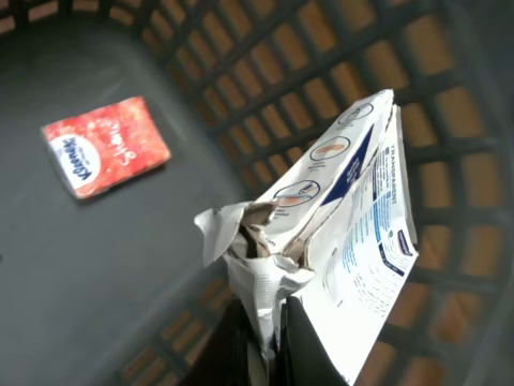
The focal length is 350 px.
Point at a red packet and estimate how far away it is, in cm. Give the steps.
Pixel: (107, 145)
Edges: (59, 165), (152, 122)
Apparent size = √((152 - 59)² + (165 - 122)²) = 102 px
Real size ≈ 7.2 cm
Distance = focal length · real size / apparent size = 350 · 7.2 / 102 = 24.7 cm
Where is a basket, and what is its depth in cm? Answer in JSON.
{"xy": [247, 70], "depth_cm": 22.4}
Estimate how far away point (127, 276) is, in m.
0.260
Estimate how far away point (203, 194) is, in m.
0.295
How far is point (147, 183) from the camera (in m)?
0.274
